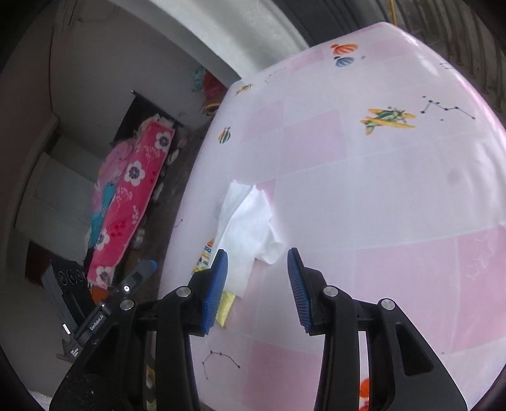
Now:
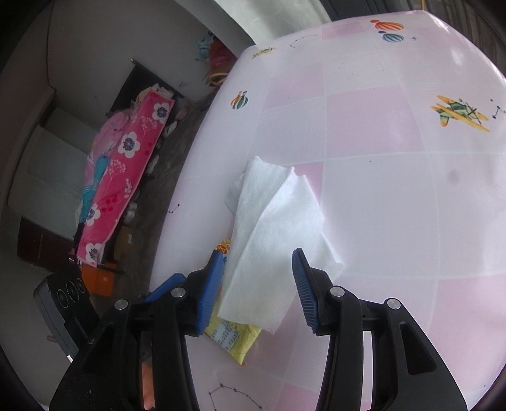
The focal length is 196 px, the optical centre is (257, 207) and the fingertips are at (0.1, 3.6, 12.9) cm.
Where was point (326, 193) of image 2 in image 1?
[277, 200]
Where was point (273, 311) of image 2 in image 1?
[240, 279]
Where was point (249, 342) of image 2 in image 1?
[227, 306]
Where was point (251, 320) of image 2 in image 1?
[228, 288]
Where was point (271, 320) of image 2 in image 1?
[240, 286]
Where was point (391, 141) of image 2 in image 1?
[325, 155]
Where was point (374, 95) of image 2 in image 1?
[317, 120]
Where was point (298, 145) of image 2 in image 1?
[261, 168]
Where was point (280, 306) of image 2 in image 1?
[244, 274]
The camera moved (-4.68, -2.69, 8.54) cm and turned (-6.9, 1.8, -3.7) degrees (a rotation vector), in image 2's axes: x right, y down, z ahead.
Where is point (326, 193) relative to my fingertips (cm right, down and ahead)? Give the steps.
Match in image 1: (277, 200)
Lens distortion: small
Without the rotation = (277, 200) rotated by (6.9, -1.8, 3.7) degrees = (272, 177)
Shift in x = 272 − 326 = -54 px
Pixels from centre = 272 − 257 = 15 px
Depth = (focal length × move right − pixels from centre × move ahead) / shift = (196 × (-4.68) − 15 × 8.54) / (-54) = (-917.28 − 128.1) / (-54) = -1045.38 / (-54) = 19.4 cm
Right of the camera ≈ 7.1 cm
Down from the camera ≈ -1.5 cm
Offset = (right, down, depth) − fingertips = (7.1, -1.5, 19.4) − (0.1, 3.6, 12.9) = (7.0, -5.1, 6.5) cm
Between the fingers? no
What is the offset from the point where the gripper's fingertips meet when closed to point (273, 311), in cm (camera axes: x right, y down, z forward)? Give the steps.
Match in image 1: (240, 279)
Lens distortion: too large to triangulate
Estimated depth ≈ 16.0 cm
Right of the camera ≈ 1.5 cm
Down from the camera ≈ 9.4 cm
Offset = (right, down, depth) − fingertips = (1.5, 9.4, 16.0) − (0.1, 3.6, 12.9) = (1.4, 5.8, 3.1) cm
Between the fingers? no
